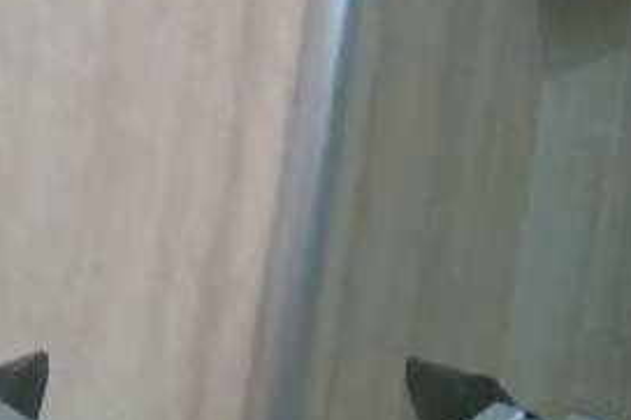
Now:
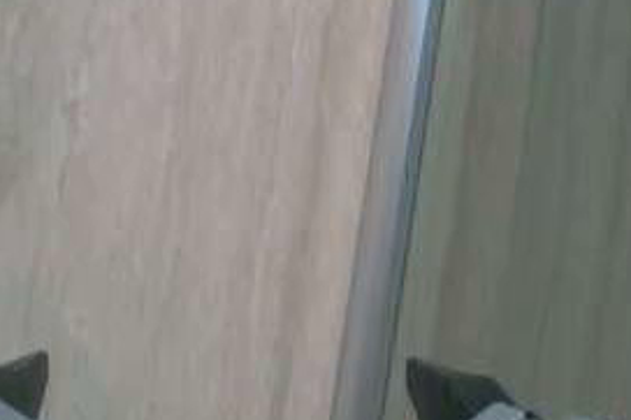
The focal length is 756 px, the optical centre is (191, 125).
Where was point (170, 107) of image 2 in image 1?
[91, 98]
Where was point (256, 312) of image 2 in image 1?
[175, 319]
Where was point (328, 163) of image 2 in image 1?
[247, 154]
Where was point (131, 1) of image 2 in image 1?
out of view
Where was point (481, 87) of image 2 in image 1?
[401, 75]
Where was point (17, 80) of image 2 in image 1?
out of view
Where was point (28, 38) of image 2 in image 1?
out of view
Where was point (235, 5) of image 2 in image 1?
out of view
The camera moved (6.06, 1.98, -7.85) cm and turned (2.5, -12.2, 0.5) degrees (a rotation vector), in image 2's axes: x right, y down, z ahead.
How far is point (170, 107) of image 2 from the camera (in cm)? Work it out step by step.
Same point in image 1: (91, 98)
Lens distortion: small
Without the rotation = (91, 98) rotated by (-2.5, 12.2, -0.5) degrees = (253, 131)
Shift in x = 253 - 170 = 83 px
Pixels from centre = 253 - 191 = 62 px
Depth = (focal length * move right - pixels from centre * move ahead) / shift = (756 * 6.06 - 62 * (-7.85)) / 83 = (4581.36 - (-486.7)) / 83 = 5068.06 / 83 = 61.1 cm
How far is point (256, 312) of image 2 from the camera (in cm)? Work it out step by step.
Same point in image 1: (175, 319)
Lens distortion: small, but non-square pixels can throw off triangulation
Depth by eye: about 69.2 cm
